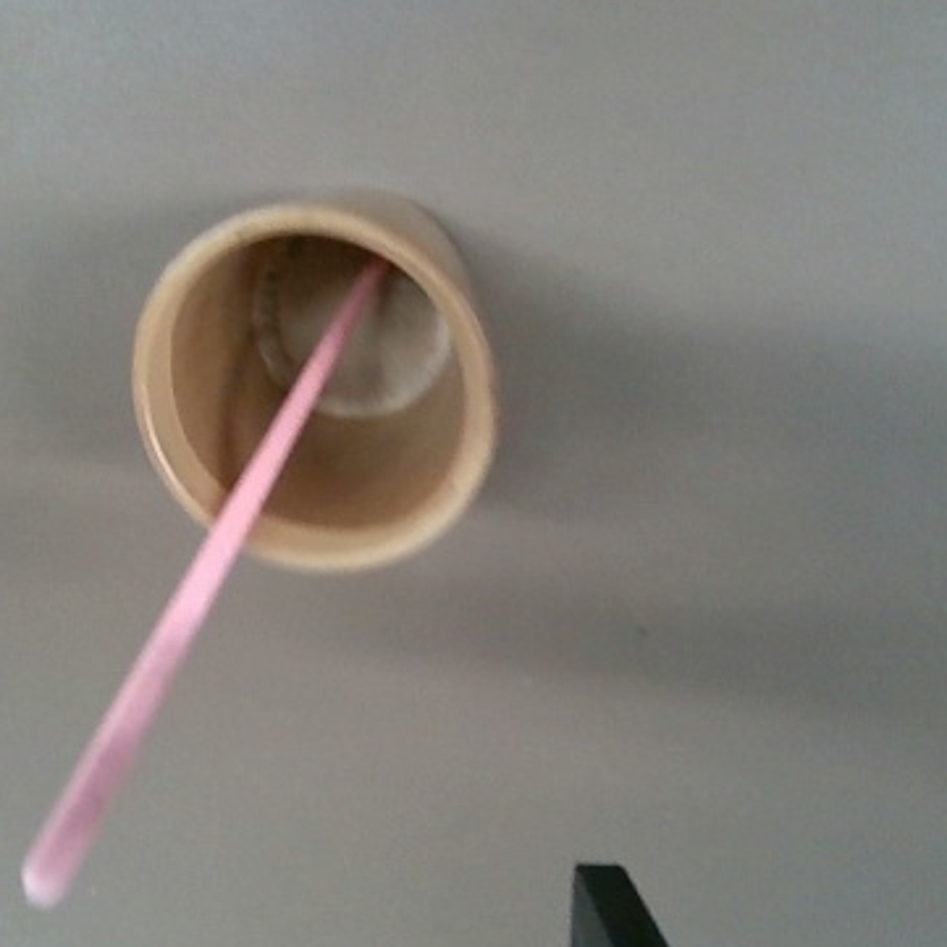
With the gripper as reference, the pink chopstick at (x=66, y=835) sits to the left.
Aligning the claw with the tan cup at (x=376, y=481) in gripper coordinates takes 19 millimeters to the right and 56 millimeters up.
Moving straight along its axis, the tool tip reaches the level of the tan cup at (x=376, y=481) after 128 millimeters.
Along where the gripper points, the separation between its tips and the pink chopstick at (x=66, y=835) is 18 millimeters.
